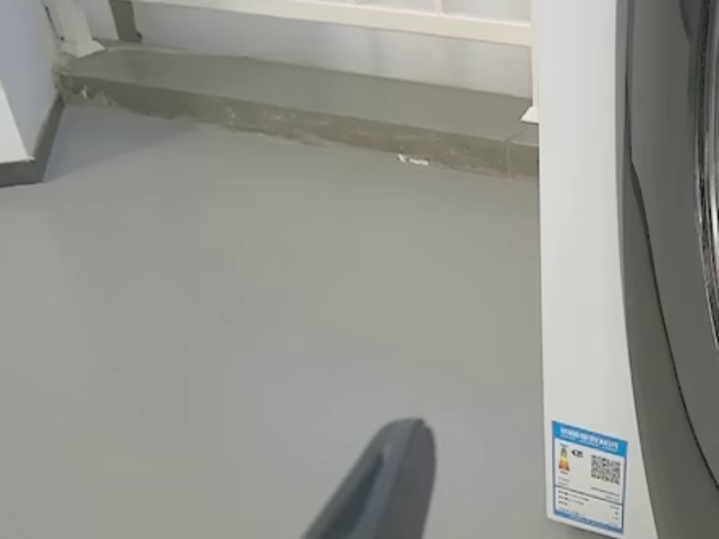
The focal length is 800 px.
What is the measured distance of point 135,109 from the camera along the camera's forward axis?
1709mm

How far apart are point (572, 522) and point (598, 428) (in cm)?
11.4

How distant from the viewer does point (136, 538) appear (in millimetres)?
758

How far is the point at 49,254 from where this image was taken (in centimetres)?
128.2

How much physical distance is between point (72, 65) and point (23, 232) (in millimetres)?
460

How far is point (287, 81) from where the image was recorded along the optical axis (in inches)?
60.30

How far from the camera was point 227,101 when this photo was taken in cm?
152.3

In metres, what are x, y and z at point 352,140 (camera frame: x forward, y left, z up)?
(1.458, 0.008, 0.222)

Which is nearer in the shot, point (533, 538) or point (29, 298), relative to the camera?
point (533, 538)

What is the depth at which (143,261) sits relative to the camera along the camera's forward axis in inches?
48.40

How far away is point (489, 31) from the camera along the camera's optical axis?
48.80 inches

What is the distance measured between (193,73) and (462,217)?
24.89 inches

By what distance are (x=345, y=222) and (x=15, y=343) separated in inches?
17.50

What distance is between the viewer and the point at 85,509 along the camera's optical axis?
2.636 ft

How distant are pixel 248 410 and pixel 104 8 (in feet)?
3.539

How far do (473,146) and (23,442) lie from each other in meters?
0.728

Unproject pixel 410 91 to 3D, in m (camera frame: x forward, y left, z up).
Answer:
(1.440, -0.090, 0.309)

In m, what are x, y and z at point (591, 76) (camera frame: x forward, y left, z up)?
(0.454, -0.132, 0.113)

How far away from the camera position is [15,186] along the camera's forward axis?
1.527 metres
